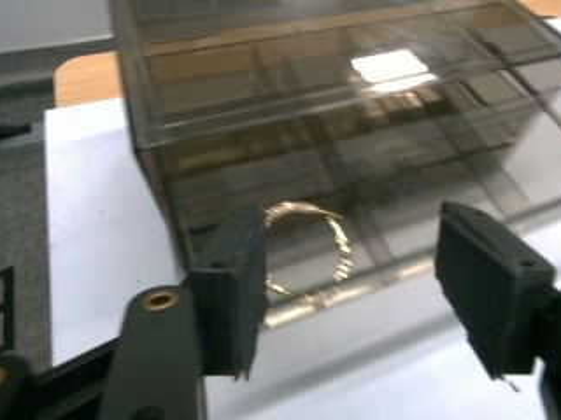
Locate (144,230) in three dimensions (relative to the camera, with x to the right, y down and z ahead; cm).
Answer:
(-8.6, 1.3, 25.0)

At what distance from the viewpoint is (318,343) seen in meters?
0.211

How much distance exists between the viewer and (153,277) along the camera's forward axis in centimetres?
23.2

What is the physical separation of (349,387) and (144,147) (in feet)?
0.508

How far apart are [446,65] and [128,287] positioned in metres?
0.214

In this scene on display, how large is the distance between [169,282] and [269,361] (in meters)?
0.075

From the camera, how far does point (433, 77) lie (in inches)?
7.09

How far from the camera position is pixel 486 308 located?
7.6 cm

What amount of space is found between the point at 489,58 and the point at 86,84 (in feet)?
1.103

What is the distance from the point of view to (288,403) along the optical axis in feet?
0.638

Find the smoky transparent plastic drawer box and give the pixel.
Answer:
[362,112]

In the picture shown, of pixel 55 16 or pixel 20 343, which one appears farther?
pixel 55 16

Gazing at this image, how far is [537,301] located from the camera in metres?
0.067

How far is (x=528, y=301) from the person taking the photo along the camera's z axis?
2.65 inches

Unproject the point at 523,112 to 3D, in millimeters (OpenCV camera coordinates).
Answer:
(150, -60, 222)

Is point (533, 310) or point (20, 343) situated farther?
point (20, 343)

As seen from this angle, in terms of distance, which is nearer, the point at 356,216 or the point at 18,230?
the point at 356,216

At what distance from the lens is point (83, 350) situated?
0.209 meters
